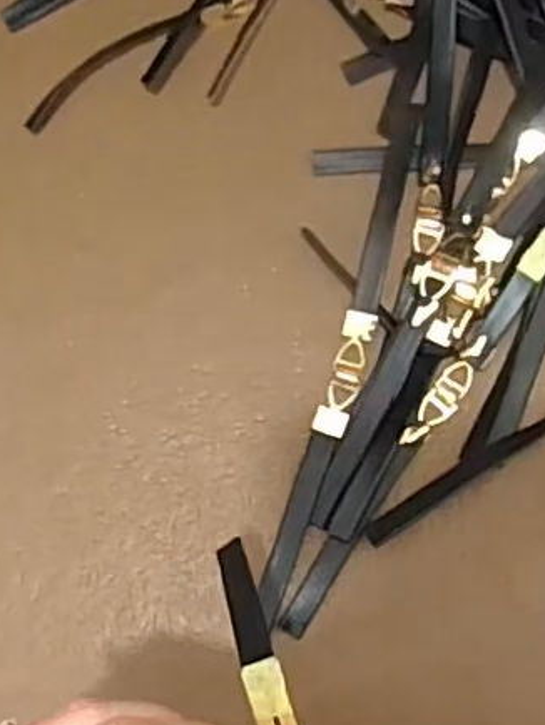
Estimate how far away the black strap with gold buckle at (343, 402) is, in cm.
36.6
